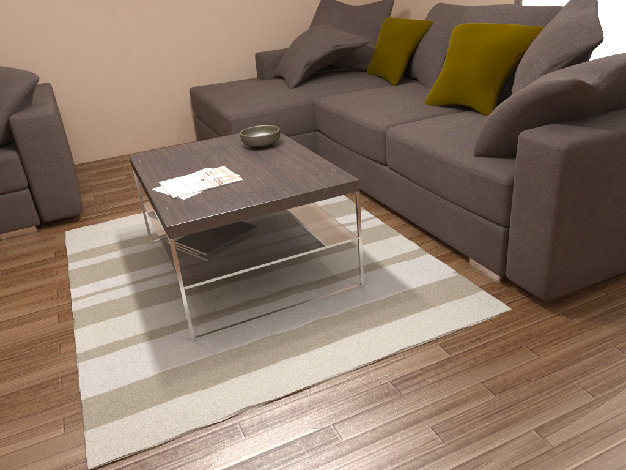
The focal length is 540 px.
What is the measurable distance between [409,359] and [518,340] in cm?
46

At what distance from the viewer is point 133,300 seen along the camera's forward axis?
8.85ft

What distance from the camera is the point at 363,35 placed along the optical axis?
15.0 feet

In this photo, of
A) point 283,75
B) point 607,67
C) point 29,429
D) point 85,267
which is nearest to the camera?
point 29,429

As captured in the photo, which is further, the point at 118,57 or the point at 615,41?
the point at 118,57

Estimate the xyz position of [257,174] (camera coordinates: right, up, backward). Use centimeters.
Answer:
(-26, 29, -257)

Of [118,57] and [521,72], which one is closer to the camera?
[521,72]

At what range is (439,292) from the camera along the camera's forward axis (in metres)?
2.55

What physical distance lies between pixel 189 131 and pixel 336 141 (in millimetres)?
1961

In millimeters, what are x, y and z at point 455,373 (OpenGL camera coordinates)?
(542, -523, -2057)

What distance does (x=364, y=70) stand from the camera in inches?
185

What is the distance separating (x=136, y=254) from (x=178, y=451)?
5.15 ft

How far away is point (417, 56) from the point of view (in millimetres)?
4125

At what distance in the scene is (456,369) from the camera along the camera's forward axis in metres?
2.07

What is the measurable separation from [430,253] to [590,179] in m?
0.96

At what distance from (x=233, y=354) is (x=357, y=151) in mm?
1750

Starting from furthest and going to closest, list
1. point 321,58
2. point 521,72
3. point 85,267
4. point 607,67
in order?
1. point 321,58
2. point 85,267
3. point 521,72
4. point 607,67

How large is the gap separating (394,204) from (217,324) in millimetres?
1361

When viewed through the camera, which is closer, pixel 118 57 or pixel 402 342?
pixel 402 342

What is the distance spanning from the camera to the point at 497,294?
250 centimetres

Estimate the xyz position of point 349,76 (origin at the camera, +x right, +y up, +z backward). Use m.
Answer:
(0.30, 1.29, -4.43)

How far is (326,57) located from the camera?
4.19m

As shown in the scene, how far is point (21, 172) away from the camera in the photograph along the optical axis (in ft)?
11.1
